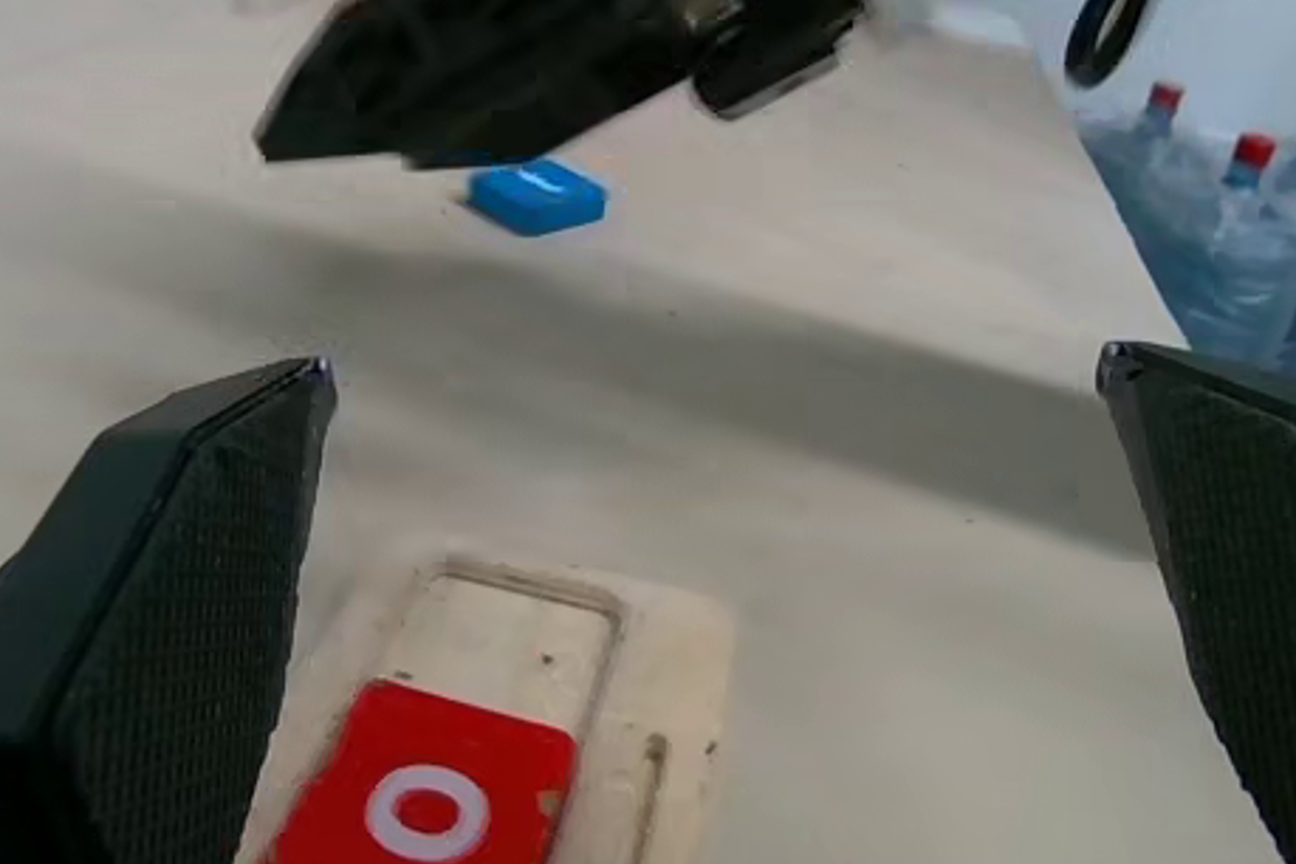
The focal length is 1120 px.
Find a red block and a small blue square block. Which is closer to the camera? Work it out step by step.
Red block: at (430, 817), depth ≈ 13.9 cm
Small blue square block: at (543, 196), depth ≈ 32.2 cm
Depths: 13.9 < 32.2
Closer: red block
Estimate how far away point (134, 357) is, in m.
0.240
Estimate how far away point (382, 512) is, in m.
0.209
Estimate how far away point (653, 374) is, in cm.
26.5
